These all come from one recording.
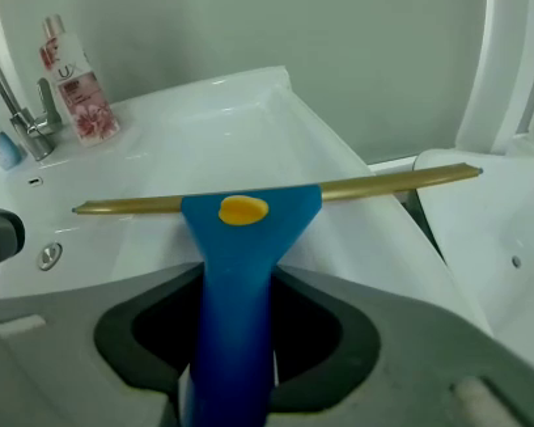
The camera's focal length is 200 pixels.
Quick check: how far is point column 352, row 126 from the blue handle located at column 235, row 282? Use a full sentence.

distance from point column 352, row 126 to the blue handle located at column 235, row 282 is roughly 55.3 cm

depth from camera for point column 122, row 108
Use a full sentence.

Point column 122, row 108 lies at roughly 26.4 cm from the camera.

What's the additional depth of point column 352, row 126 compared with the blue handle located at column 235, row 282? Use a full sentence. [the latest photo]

Compared with the blue handle located at column 235, row 282, point column 352, row 126 is farther from the lens by 41.2 cm.

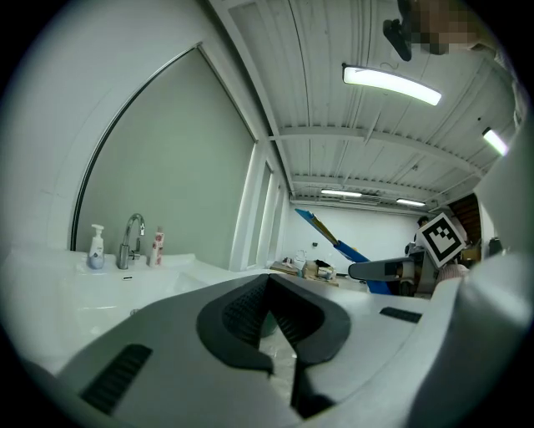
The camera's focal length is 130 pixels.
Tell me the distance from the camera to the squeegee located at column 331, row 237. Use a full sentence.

In this image, the depth of the squeegee located at column 331, row 237 is roughly 17.1 cm.

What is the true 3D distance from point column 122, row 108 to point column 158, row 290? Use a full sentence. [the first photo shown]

The distance from point column 122, row 108 to point column 158, row 290 is 36.1 cm.

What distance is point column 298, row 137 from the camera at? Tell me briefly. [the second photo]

Point column 298, row 137 sits 182.0 cm from the camera.

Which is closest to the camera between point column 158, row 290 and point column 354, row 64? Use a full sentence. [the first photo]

Comparing point column 158, row 290 with point column 354, row 64, the nearer to the camera is point column 158, row 290.

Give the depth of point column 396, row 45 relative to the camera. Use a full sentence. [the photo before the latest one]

In camera coordinates, point column 396, row 45 has a depth of 33.4 cm.

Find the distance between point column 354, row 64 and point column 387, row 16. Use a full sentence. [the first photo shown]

Measured in 3D, the distance from point column 354, row 64 to point column 387, row 16 is 14.7 cm.

